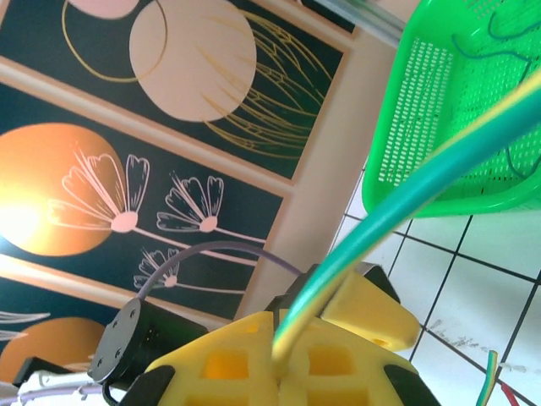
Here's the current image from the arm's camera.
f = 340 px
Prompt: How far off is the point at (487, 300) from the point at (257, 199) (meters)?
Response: 0.484 metres

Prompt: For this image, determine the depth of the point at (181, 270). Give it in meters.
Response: 0.724 metres

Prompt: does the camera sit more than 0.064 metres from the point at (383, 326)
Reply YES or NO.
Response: YES

